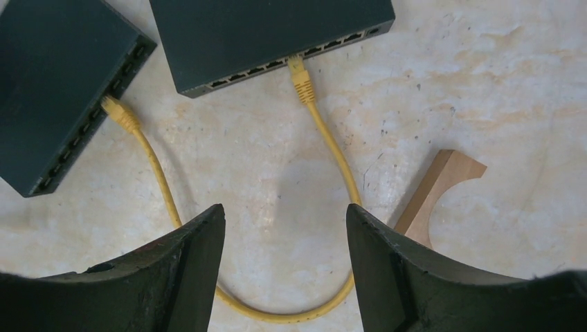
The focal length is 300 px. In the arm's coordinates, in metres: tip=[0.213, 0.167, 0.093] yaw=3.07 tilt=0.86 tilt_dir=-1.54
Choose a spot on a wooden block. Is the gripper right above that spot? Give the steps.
Wooden block: pixel (455, 167)
Where the gripper would land: (301, 192)
Error right in the picture ≈ 0.104 m
Error up in the picture ≈ 0.019 m
Picture right, in the arm's axes = (cos(yaw), sin(yaw)) = (cos(3.07), sin(3.07)) = (-0.997, 0.072)
Picture up, in the arm's axes = (-sin(yaw), cos(yaw)) = (-0.072, -0.997)
Move = error right × picture right + error up × picture up = 0.104 × (-0.997, 0.072) + 0.019 × (-0.072, -0.997) = (-0.105, -0.011) m
New position = tip + move = (0.213, 0.167) + (-0.105, -0.011) = (0.108, 0.156) m
Length of the move = √((-0.105)² + (-0.011)²) = 0.106 m
Lined up (within 0.02 m)? 0.106 ≥ 0.02, so no
